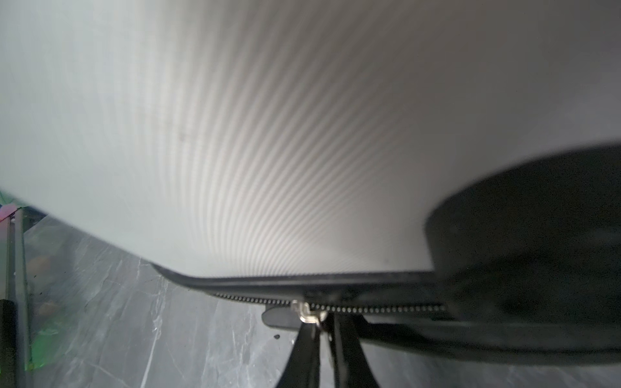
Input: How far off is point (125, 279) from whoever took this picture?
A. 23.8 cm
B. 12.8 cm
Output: A.
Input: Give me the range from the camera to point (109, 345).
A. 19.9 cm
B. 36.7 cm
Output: A.
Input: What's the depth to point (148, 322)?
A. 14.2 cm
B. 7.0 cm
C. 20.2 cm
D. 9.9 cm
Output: C.
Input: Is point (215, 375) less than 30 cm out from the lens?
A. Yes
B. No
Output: A.
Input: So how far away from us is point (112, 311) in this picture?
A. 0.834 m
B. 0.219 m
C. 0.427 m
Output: B.
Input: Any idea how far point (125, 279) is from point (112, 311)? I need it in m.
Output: 0.030 m
